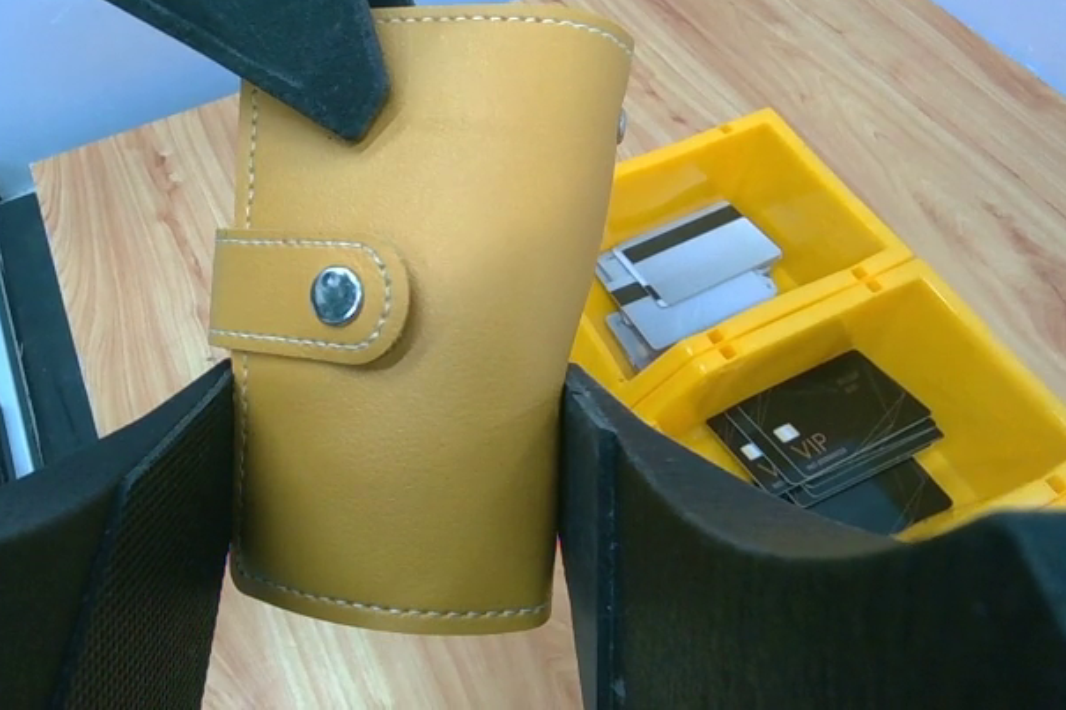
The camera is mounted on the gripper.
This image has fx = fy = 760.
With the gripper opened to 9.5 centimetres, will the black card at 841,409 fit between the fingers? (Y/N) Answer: Y
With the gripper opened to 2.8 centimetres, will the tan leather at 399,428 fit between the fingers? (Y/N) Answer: N
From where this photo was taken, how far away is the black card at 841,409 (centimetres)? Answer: Roughly 40.5 centimetres
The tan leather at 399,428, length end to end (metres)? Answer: Roughly 0.101 metres
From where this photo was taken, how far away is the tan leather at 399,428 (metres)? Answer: Roughly 0.118 metres
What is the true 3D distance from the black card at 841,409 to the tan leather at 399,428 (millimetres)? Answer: Roughly 368 millimetres
